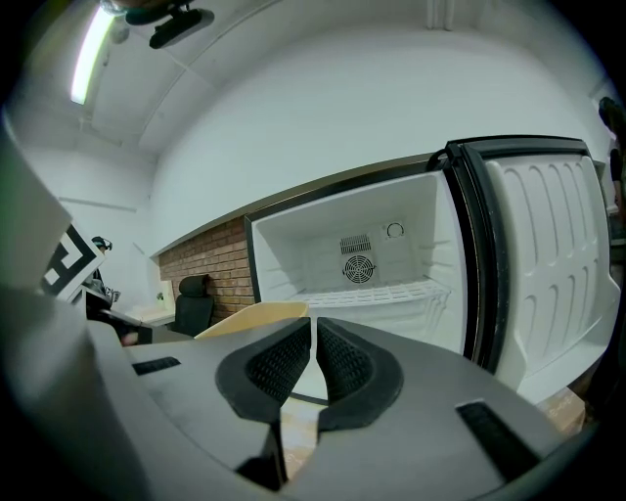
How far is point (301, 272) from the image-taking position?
47.8 cm

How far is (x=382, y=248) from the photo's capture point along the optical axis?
1.348 ft

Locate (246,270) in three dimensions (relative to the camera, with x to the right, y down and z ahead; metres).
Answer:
(-0.432, 0.151, 0.899)

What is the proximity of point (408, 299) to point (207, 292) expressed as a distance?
1386mm

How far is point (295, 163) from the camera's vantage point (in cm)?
63.4

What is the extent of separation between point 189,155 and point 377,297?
191.0 cm

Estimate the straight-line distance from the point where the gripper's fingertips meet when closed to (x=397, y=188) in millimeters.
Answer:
248

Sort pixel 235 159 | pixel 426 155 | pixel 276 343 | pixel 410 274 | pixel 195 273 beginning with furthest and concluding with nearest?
1. pixel 195 273
2. pixel 235 159
3. pixel 426 155
4. pixel 410 274
5. pixel 276 343

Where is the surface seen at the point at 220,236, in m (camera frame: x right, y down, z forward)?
(-0.708, -0.082, 1.011)

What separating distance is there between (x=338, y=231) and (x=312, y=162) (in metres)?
0.36

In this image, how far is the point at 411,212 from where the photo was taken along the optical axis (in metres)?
0.36

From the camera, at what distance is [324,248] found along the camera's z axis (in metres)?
0.48

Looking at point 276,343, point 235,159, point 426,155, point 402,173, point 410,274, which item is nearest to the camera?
point 276,343

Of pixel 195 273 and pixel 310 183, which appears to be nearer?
pixel 310 183

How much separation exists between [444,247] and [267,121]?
1.04 metres

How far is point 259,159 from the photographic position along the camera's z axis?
0.71m

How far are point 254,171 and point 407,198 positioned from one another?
754 mm

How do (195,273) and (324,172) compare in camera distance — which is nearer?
(324,172)

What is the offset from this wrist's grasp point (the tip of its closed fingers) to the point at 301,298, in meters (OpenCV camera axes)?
(-0.026, 0.087, 0.278)

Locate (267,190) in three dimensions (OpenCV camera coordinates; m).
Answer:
(-0.230, -0.282, 0.687)

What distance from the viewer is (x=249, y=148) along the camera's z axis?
0.75 meters

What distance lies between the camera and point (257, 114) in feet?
2.46

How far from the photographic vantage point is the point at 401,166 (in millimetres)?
205

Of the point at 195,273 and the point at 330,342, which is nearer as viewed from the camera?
the point at 330,342

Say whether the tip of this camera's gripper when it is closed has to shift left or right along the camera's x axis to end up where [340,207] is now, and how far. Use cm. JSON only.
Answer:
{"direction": "right", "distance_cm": 6.2}

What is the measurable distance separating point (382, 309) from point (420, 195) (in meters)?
0.34

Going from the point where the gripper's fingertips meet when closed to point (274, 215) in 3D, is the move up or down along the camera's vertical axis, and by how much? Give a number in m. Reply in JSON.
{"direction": "up", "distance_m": 0.119}
